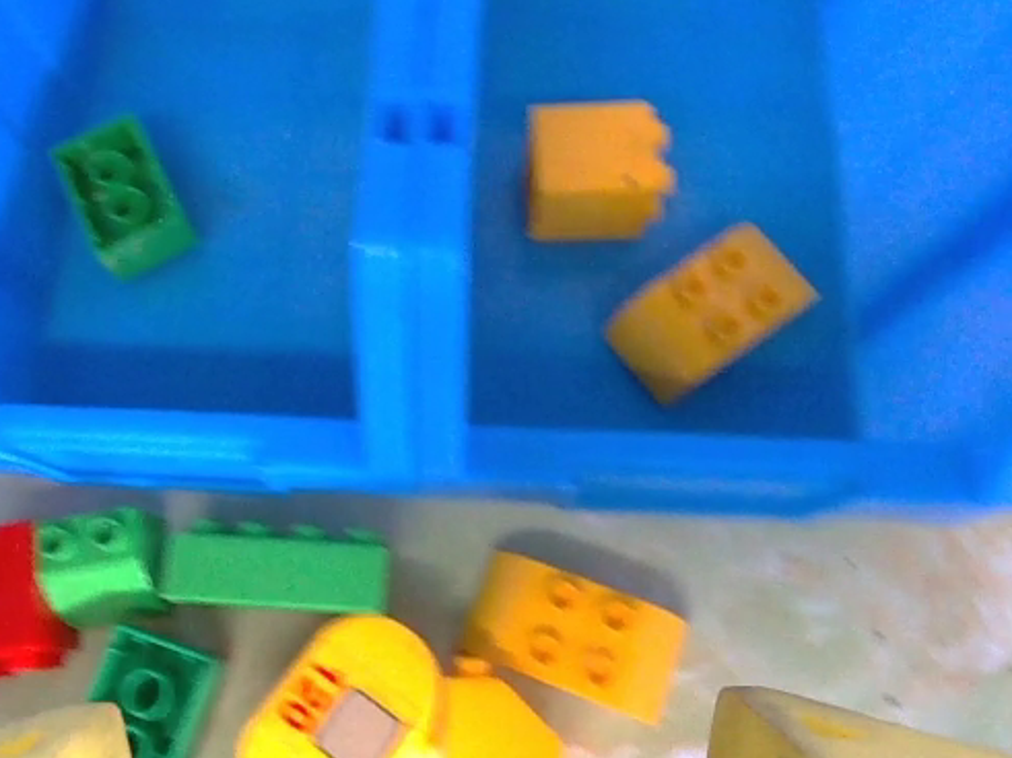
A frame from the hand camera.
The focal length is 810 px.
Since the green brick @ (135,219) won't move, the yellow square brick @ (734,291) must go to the left in the image to meet it.
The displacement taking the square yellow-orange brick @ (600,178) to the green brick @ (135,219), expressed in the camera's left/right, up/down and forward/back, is 0.152 m left, 0.009 m down and 0.017 m forward.
